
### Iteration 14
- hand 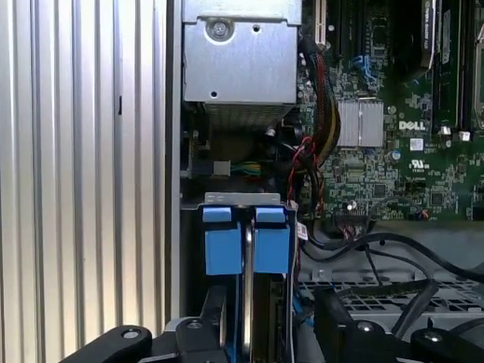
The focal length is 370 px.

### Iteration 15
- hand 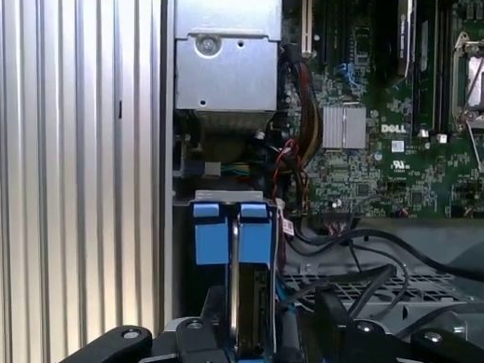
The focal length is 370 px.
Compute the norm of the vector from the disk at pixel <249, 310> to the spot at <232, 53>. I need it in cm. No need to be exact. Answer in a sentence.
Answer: Taking depth into account, the disk at pixel <249, 310> and the spot at <232, 53> are 17 centimeters apart.
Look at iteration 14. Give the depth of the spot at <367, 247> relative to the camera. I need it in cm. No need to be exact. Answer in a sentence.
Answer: The distance between the lens and the spot at <367, 247> is 35 centimeters.
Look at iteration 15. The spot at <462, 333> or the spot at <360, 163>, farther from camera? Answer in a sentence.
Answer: Comparing how far the spot at <462, 333> and the spot at <360, 163> are from the camera, the farther is the spot at <360, 163>.
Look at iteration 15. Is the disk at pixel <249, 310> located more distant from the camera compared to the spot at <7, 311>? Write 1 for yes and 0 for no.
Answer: 0
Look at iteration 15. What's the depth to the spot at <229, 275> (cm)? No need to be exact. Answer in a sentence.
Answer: Measured from the camera, the spot at <229, 275> is 25 centimeters away.
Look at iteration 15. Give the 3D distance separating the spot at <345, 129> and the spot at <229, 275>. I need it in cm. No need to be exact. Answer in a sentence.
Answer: The distance of the spot at <345, 129> from the spot at <229, 275> is about 20 centimeters.
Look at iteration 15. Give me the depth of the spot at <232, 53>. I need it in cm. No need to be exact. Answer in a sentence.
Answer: The spot at <232, 53> is at a depth of 23 centimeters.
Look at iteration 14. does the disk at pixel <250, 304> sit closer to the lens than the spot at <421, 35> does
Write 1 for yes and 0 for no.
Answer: 1
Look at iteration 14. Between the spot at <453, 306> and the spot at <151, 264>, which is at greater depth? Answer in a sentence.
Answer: Comparing how far the spot at <453, 306> and the spot at <151, 264> are from the camera, the farther is the spot at <151, 264>.
